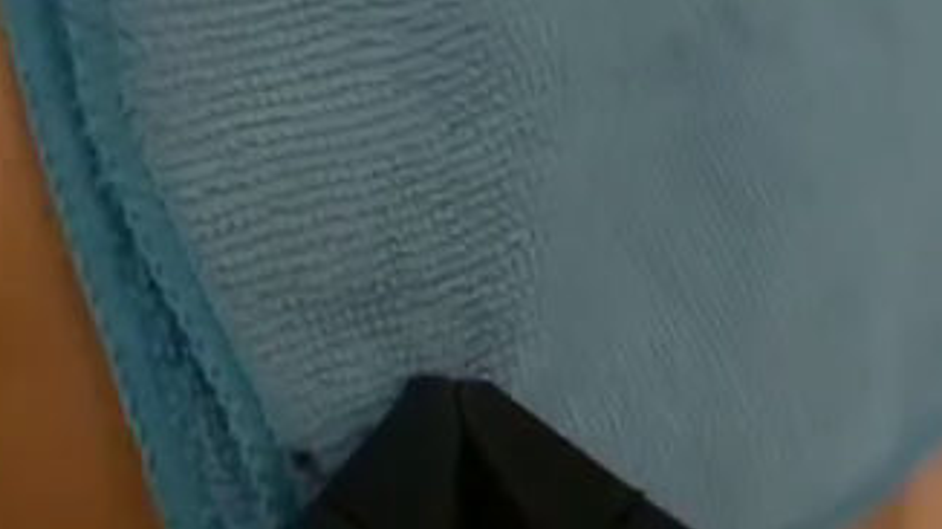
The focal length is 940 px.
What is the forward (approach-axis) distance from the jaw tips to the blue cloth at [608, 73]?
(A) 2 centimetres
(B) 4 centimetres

A

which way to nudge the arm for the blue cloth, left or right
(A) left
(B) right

B

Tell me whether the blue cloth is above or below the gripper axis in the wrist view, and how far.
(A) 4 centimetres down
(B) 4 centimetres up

B

